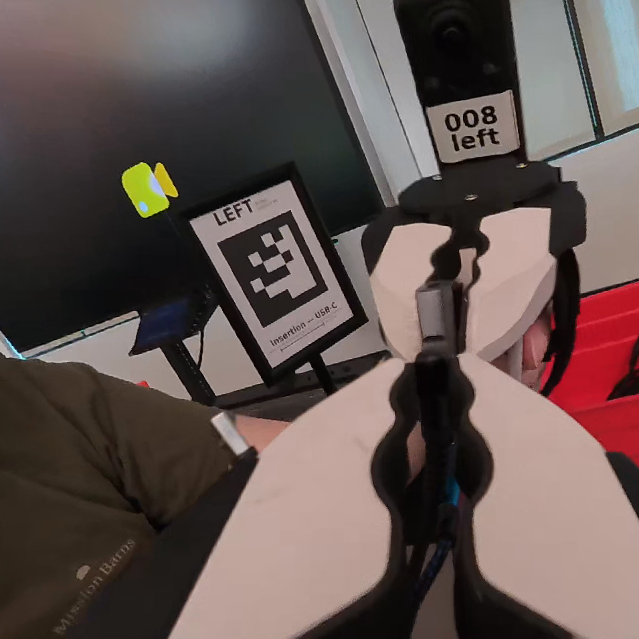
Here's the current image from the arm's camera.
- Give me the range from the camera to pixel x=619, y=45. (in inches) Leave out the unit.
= 93.5
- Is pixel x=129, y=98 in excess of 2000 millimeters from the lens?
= nope
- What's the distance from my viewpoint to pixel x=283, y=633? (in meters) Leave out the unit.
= 0.064
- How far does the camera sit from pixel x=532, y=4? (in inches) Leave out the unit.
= 98.0
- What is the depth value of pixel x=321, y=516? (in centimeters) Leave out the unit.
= 8.1
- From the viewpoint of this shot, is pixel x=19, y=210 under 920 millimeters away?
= nope
